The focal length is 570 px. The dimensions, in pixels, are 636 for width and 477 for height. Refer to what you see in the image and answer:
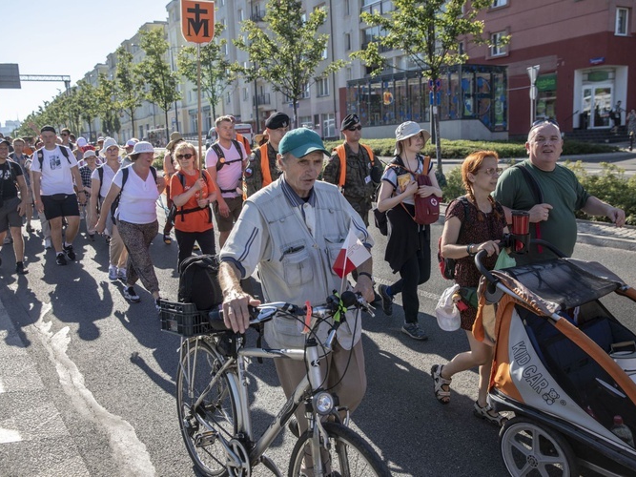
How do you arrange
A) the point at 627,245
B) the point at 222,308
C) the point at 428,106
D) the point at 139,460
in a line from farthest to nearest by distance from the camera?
the point at 428,106, the point at 627,245, the point at 139,460, the point at 222,308

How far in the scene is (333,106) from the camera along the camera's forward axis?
5041 centimetres

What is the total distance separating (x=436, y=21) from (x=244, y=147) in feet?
34.4

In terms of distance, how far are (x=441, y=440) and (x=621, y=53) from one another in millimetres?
35611

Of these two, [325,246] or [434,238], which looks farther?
[434,238]

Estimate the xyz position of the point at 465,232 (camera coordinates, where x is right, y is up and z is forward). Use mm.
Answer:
(978, 41, 3818)

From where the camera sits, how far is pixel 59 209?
935 centimetres

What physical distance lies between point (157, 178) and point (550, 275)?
16.6 feet

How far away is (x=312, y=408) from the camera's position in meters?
2.38

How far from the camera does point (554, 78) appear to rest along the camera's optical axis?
34963mm

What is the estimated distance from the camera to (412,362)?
4873 millimetres

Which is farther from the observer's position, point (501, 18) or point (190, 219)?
point (501, 18)

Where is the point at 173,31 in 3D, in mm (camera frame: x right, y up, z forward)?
(-20082, 28593, 78972)

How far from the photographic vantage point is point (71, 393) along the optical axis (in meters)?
4.54

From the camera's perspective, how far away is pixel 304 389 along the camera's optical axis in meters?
2.45

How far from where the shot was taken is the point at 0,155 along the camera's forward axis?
898cm

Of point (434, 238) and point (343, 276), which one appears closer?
point (343, 276)

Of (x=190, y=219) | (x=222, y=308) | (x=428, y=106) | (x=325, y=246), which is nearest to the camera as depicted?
(x=222, y=308)

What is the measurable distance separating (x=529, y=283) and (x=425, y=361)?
2033 millimetres

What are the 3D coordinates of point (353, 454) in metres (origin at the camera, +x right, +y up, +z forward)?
(0.14, -0.85, 2.26)

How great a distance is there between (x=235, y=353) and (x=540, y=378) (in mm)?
1491

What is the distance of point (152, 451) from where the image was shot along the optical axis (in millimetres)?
3627

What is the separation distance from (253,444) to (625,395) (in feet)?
5.63
